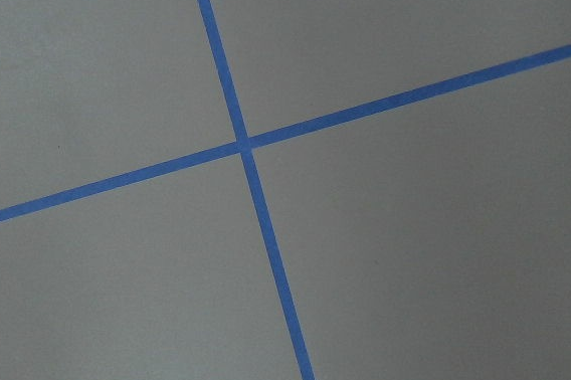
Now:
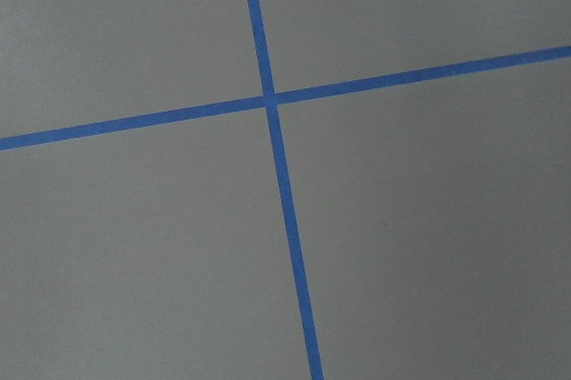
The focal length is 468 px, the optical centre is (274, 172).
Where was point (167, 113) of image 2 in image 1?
[144, 170]
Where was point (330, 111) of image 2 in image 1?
[307, 149]
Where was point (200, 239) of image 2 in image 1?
[190, 293]
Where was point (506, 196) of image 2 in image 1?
[510, 221]
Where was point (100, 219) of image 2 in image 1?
[93, 281]
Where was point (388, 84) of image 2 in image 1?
[366, 114]
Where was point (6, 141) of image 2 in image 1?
[0, 213]
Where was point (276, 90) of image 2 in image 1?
[250, 134]
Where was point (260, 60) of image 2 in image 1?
[230, 105]
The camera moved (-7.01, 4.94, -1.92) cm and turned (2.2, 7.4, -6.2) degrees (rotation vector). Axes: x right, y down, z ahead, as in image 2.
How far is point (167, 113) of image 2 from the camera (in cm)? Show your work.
Same point in image 1: (144, 170)
Lens distortion: small
With the camera's turn undone = (144, 170) rotated by (-2.2, -7.4, 6.2) degrees = (76, 170)
Parallax in x = 76 - 167 = -91 px
Pixels from centre = 76 - 274 = -198 px
Depth = (focal length × move right - pixels from centre × move ahead) / parallax = (468 × (-7.01) - (-198) × (-1.92)) / (-91) = (-3280.68 - 380.16) / (-91) = -3660.84 / (-91) = 40.2 cm
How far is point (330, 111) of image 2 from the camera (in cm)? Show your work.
Same point in image 1: (307, 149)
Lens distortion: small
With the camera's turn undone = (307, 149) rotated by (-2.2, -7.4, 6.2) degrees = (248, 167)
Parallax in x = 248 - 330 = -82 px
Pixels from centre = 248 - 274 = -26 px
Depth = (focal length × move right - pixels from centre × move ahead) / parallax = (468 × (-7.01) - (-26) × (-1.92)) / (-82) = (-3280.68 - 49.92) / (-82) = -3330.6 / (-82) = 40.6 cm
